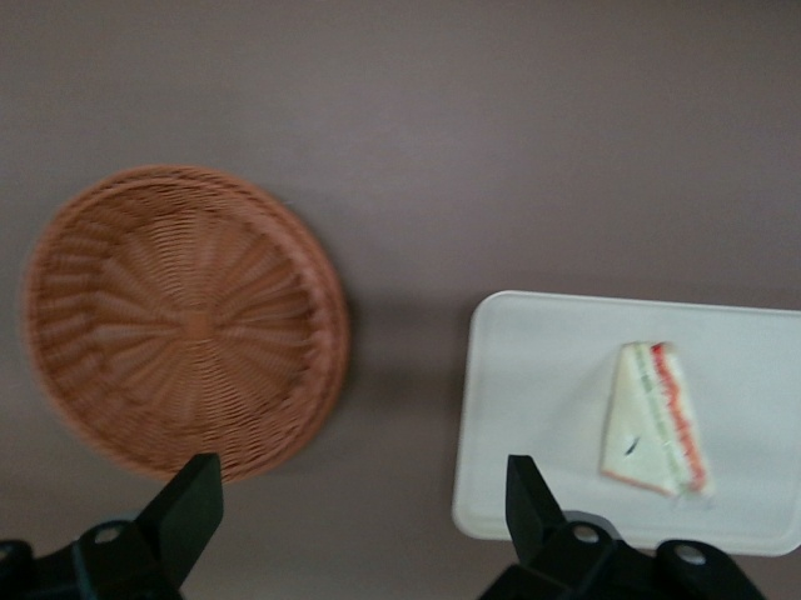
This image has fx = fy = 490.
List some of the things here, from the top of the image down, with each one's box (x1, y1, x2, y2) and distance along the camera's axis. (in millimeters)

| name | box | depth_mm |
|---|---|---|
| brown wicker basket | [25, 166, 349, 481] | 471 |
| white tray | [453, 291, 801, 555] | 481 |

